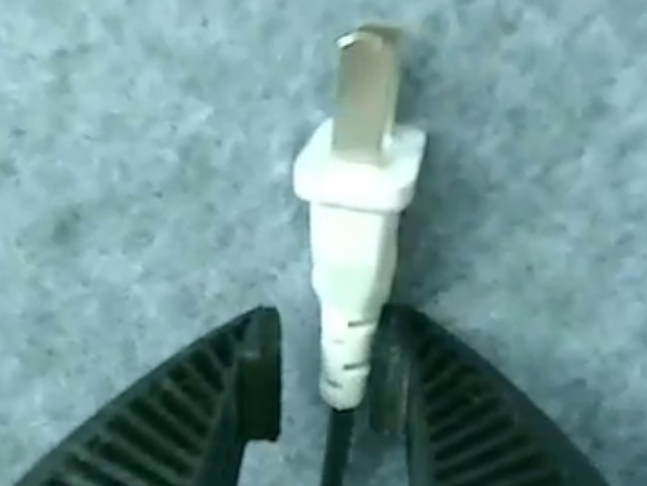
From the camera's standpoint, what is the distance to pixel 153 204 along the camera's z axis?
123 millimetres

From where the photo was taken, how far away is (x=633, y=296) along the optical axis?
11.3cm

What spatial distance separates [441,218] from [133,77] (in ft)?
0.161

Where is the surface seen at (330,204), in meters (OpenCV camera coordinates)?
(0.001, -0.005, 0.097)

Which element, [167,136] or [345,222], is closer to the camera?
[345,222]

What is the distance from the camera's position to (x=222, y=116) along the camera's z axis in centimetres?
11.7

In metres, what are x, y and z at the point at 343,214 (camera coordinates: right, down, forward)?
(0.002, -0.003, 0.098)

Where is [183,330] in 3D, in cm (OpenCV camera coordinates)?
(-2.2, 1.4, 12.9)

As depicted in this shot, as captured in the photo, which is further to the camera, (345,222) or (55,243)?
(55,243)

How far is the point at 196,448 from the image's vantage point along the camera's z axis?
9.6 centimetres

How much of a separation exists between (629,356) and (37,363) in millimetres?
92

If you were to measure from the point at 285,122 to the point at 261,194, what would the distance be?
11 mm

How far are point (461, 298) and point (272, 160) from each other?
34 millimetres

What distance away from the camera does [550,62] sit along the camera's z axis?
4.18 inches

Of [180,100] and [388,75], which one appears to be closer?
[388,75]

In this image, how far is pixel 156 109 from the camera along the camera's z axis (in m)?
0.119

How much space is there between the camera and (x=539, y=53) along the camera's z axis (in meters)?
0.106

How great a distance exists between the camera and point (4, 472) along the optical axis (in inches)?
5.68

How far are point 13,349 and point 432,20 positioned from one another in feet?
0.280

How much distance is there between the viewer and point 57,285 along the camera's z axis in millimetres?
131

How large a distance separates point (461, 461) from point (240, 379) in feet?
0.099
